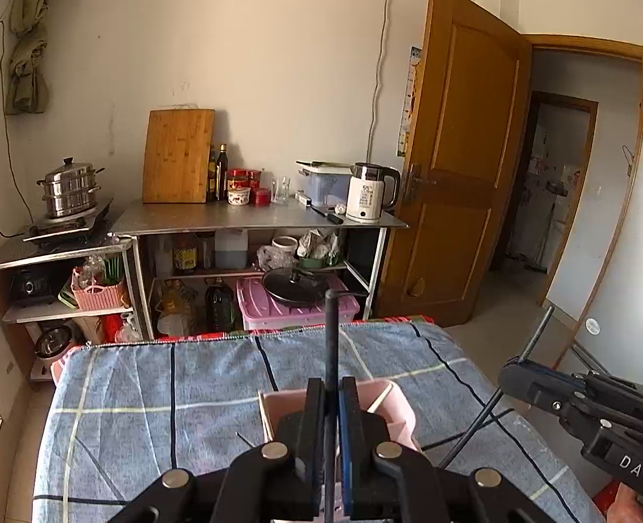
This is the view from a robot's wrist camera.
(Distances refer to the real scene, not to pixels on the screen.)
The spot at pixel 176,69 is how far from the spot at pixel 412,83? About 1.244 metres.
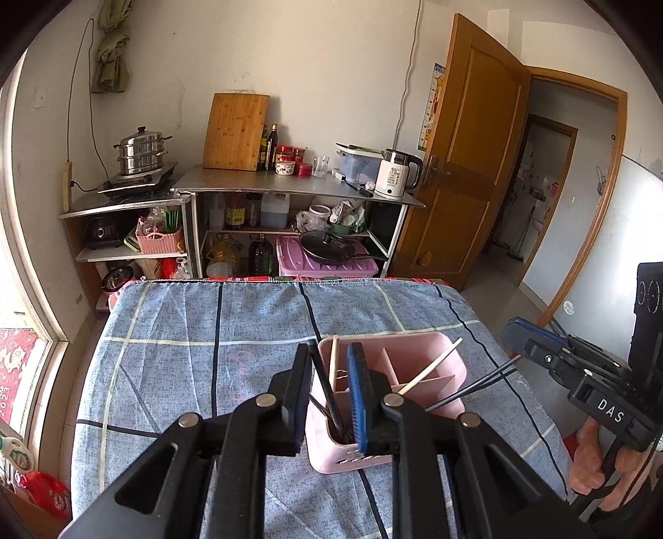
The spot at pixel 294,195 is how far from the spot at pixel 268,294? About 1.139 metres.
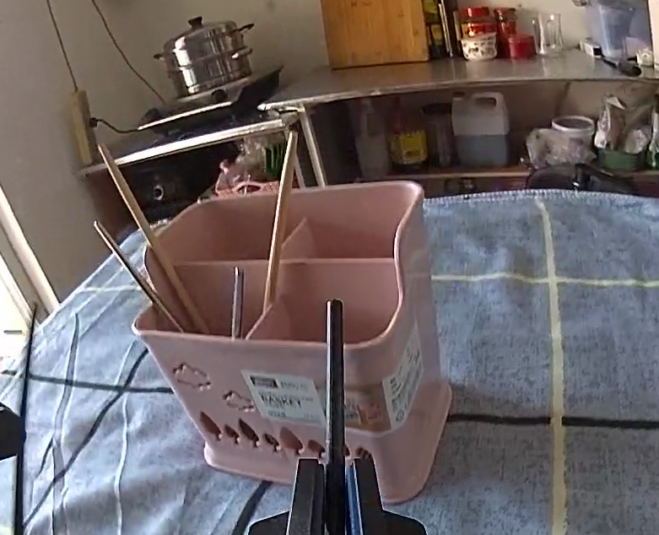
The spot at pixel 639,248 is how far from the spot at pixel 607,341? About 0.145 metres.
